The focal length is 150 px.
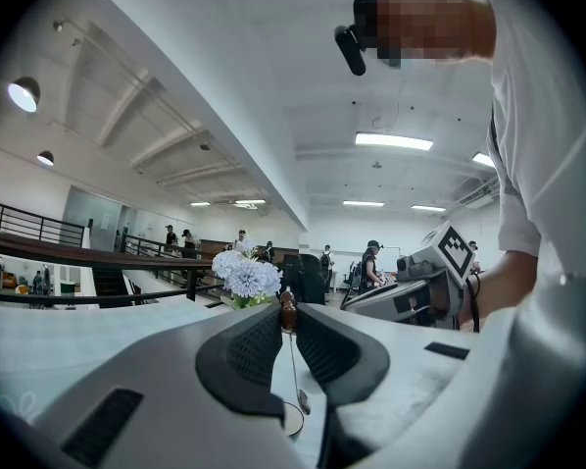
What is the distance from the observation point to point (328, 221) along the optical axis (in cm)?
569.9

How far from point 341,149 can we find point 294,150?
43.64 inches

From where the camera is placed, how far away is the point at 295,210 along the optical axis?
379.9cm

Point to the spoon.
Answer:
(287, 313)

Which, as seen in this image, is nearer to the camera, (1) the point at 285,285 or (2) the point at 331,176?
(1) the point at 285,285

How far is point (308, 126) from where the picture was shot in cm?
262.5

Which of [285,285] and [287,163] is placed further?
[287,163]

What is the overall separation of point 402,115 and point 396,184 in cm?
245.5

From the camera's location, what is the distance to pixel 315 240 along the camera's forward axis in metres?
5.67

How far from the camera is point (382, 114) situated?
2058 mm

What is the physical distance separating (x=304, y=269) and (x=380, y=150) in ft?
10.80

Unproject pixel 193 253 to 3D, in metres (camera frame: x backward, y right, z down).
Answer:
(-2.891, -2.194, 0.433)

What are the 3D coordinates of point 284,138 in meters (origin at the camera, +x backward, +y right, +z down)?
(-2.619, -0.159, -1.897)

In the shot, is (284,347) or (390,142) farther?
(390,142)

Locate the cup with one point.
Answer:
(289,419)

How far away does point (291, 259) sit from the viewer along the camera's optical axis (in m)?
2.47

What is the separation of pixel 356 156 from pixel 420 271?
3.82 meters

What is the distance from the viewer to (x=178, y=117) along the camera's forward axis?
6.486 feet

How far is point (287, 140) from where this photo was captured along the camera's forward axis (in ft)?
9.11
